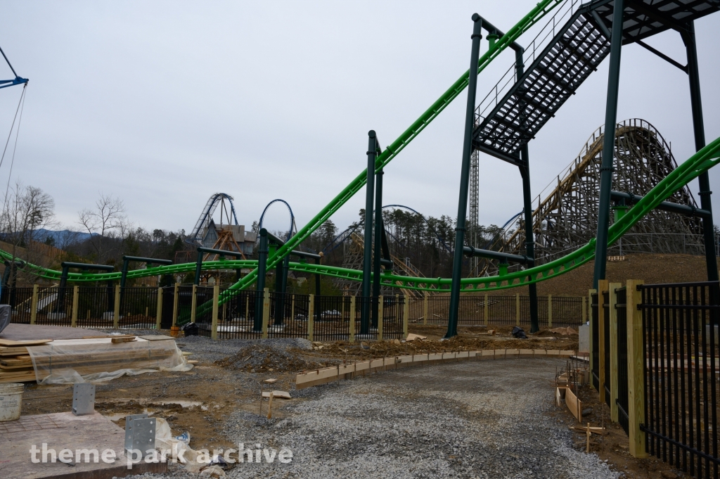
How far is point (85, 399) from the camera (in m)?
6.23
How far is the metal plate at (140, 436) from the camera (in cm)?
483.2
